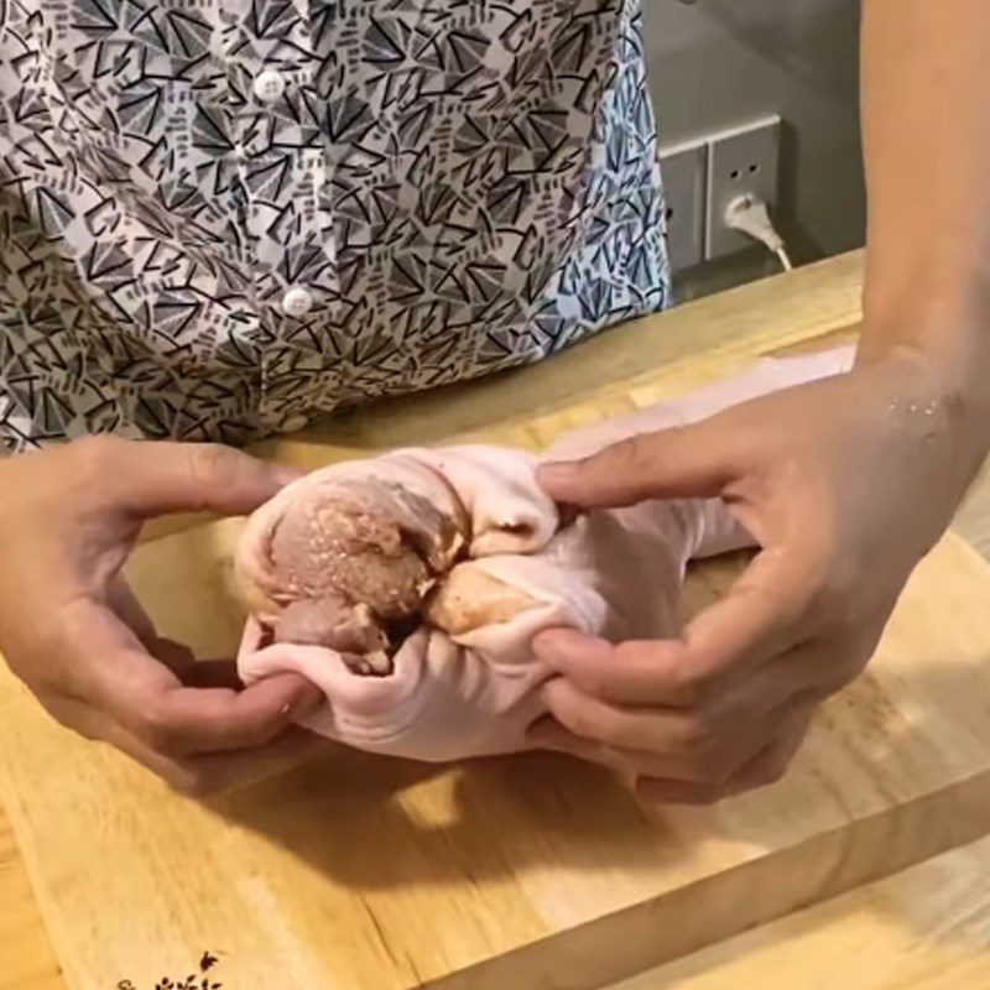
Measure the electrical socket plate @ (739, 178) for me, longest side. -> 0.10 meters
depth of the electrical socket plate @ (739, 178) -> 1.83 meters
